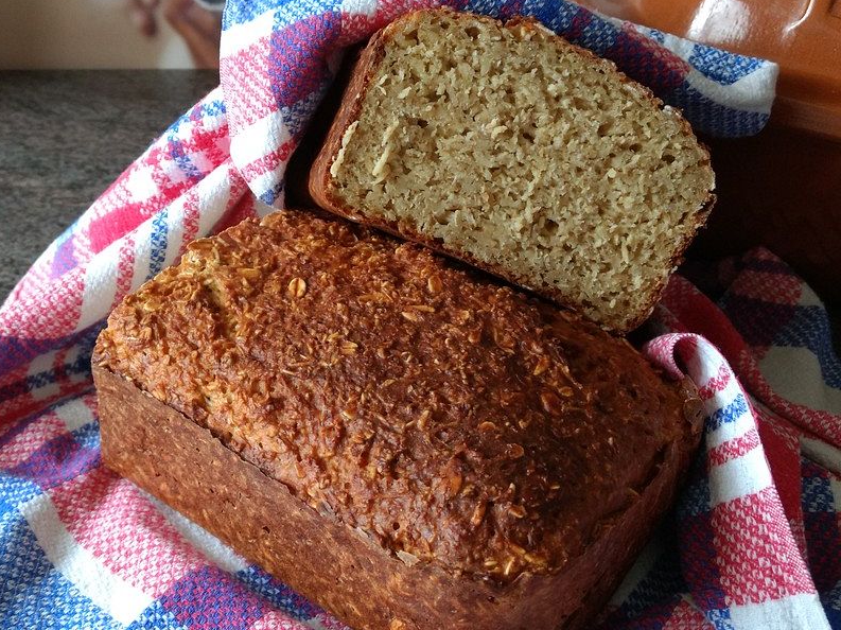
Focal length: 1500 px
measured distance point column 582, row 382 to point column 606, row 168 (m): 0.064
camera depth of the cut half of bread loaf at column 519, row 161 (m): 0.438
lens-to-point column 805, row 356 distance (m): 0.504
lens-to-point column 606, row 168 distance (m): 0.434
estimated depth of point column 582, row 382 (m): 0.417
